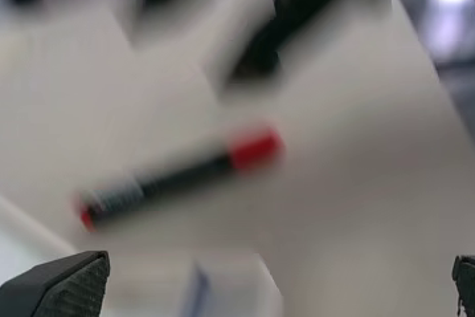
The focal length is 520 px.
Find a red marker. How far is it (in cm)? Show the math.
Pixel: (256, 149)
Edges: (81, 216), (279, 140)
Apparent size = sqrt((279 - 81)^2 + (216 - 140)^2) = 212 px
Real size ≈ 12.6 cm
Distance from the camera = focal length * real size / apparent size = 520 * 12.6 / 212 = 30.9 cm
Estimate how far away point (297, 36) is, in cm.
23.2
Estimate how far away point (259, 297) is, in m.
0.24
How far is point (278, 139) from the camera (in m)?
0.31
